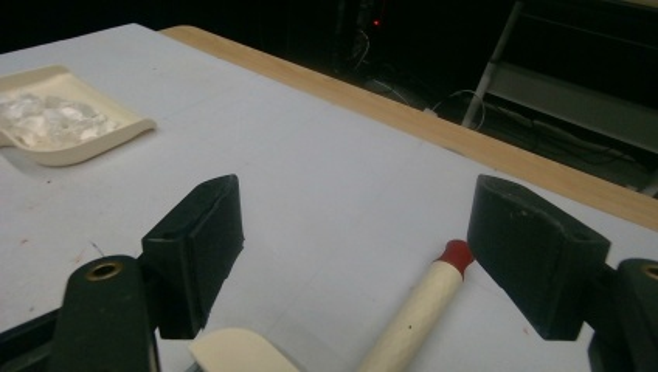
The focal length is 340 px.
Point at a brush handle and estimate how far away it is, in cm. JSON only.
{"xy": [401, 340], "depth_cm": 18.8}
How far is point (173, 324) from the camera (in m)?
0.070
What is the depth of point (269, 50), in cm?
140.9
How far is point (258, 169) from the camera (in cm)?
31.3
